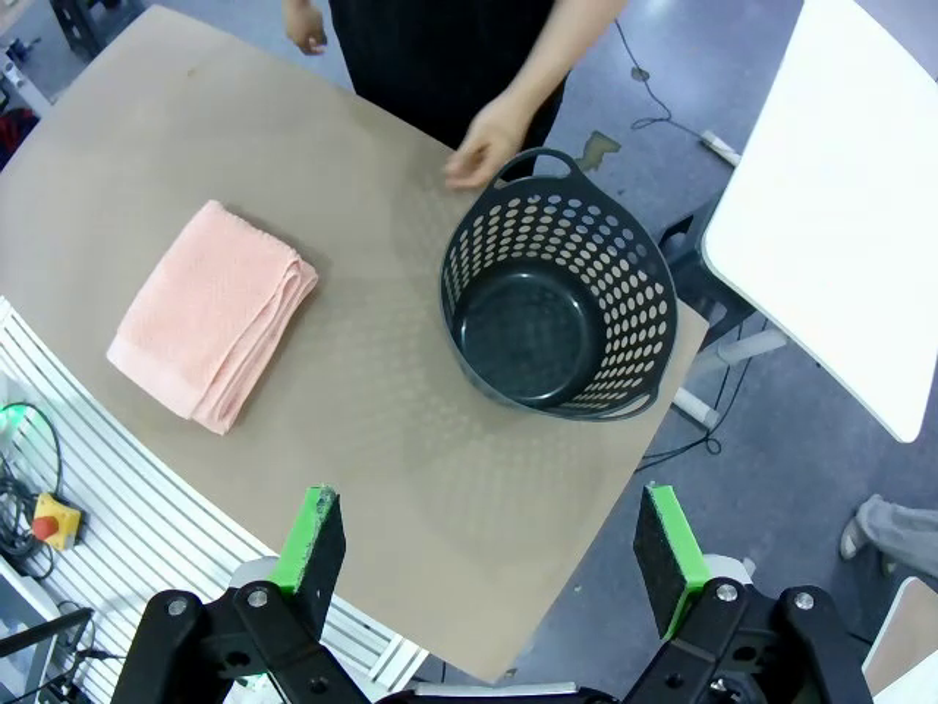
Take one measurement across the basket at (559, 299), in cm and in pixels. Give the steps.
Physical size ≈ 26.0 cm
Edge pixels: (464, 217), (655, 395)
Apparent size = sqrt((655 - 464)^2 + (395 - 217)^2) = 261 px
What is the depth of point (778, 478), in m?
1.652
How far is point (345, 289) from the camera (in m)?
0.691
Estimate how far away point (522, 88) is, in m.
0.587
